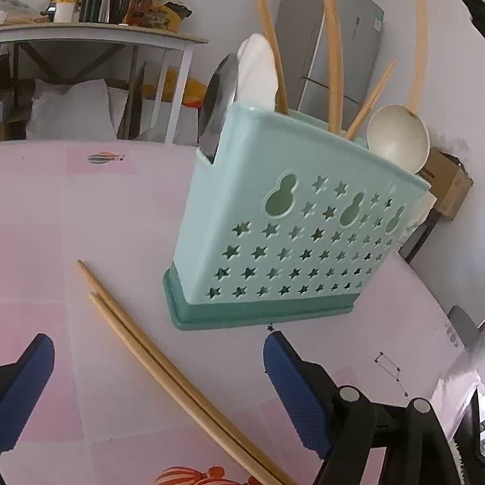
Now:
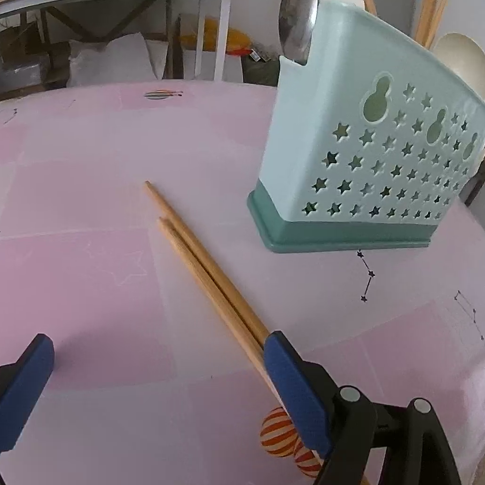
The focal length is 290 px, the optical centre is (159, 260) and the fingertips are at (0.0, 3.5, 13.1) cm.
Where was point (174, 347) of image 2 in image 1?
[82, 412]
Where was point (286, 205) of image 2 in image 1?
[190, 290]
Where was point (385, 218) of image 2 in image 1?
[297, 294]
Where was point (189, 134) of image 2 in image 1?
[122, 205]
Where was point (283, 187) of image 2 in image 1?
[189, 273]
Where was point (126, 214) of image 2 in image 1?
[54, 288]
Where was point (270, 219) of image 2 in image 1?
[178, 299]
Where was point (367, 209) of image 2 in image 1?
[275, 289]
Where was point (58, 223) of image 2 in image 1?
out of view
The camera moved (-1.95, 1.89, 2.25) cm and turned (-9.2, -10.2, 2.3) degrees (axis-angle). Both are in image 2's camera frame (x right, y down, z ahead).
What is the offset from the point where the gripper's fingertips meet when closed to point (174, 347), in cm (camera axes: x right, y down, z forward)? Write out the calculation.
In image 1: (82, 412)
Lens distortion: too large to triangulate
Depth ≈ 12.7 cm
Right of the camera = (x - centre x) · depth / focal length = (174 - 159) · 12.7 / 290 = 0.7 cm
Down from the camera = (y - centre y) · depth / focal length = (347 - 260) · 12.7 / 290 = 3.8 cm
From the fingertips = (right, down, depth) - fingertips = (0.7, 3.8, 12.7) - (0.0, 3.5, 13.1) = (0.7, 0.3, -0.4) cm
Between the fingers? yes
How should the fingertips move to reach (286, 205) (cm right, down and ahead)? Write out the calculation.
In image 1: (190, 290)
Lens distortion: too large to triangulate
Depth ≈ 14.4 cm
Right of the camera ≈ 6.9 cm
Down from the camera ≈ -3.0 cm
From the fingertips = (right, down, depth) - fingertips = (6.9, -3.0, 14.4) - (0.0, 3.5, 13.1) = (6.9, -6.5, 1.3) cm
Between the fingers? no
